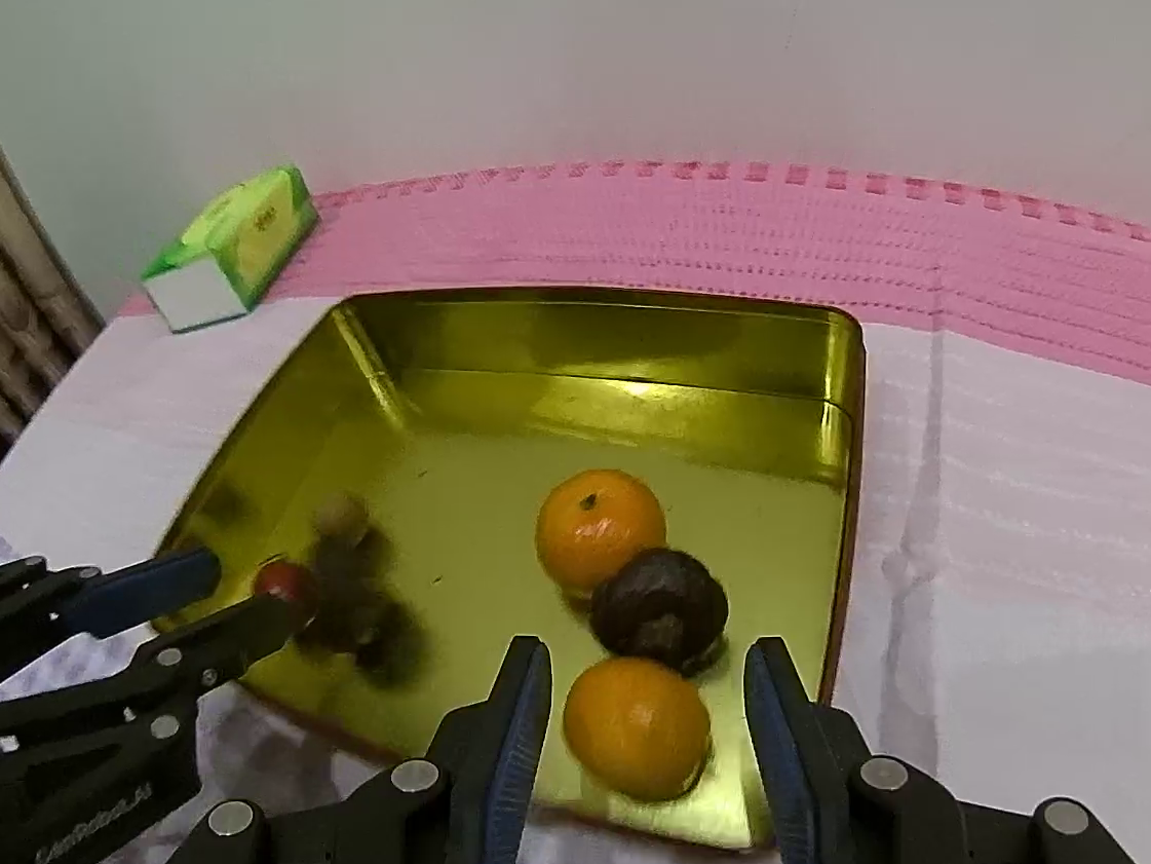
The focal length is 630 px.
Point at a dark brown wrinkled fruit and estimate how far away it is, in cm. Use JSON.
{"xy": [662, 608], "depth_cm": 16.9}
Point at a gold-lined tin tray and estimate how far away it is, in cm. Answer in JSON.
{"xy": [446, 409], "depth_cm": 27.8}
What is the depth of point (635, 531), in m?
0.189
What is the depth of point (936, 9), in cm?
25.5
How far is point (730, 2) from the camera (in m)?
0.294
